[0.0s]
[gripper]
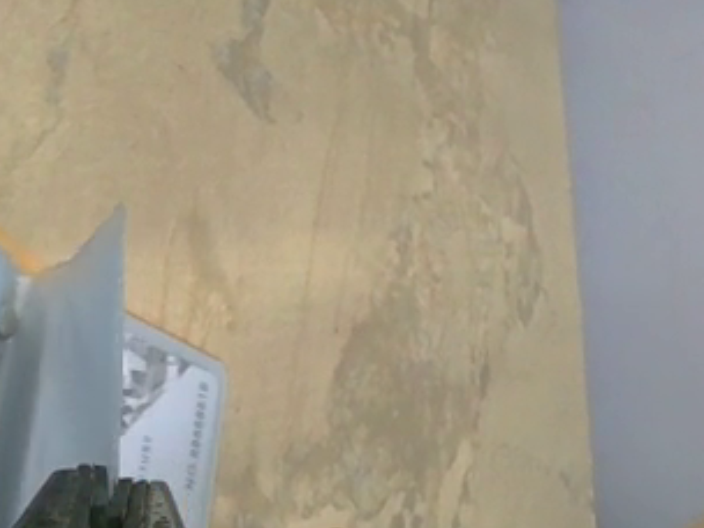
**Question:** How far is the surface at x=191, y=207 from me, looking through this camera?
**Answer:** 25.6 centimeters

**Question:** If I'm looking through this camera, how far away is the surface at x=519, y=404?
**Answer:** 48.8 centimeters

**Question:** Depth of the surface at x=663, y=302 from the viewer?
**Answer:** 62.5 centimeters

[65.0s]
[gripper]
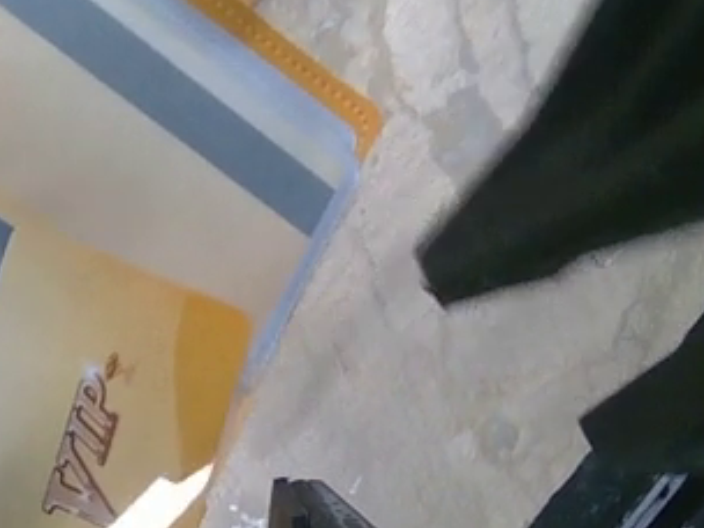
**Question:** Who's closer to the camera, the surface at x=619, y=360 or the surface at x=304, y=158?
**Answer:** the surface at x=304, y=158

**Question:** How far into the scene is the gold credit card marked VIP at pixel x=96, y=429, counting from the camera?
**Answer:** 18.8 centimeters

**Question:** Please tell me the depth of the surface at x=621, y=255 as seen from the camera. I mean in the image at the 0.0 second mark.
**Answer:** 63.3 centimeters

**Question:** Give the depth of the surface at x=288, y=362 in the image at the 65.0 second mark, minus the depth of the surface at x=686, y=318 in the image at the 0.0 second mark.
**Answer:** -39.3 centimeters

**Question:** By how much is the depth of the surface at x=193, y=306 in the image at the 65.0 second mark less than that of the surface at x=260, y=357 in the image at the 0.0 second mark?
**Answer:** 7.9 centimeters

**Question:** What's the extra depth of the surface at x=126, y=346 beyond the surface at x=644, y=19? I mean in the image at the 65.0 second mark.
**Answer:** 4.2 centimeters

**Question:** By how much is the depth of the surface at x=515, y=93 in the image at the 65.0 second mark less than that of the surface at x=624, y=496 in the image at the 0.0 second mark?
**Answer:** 34.9 centimeters

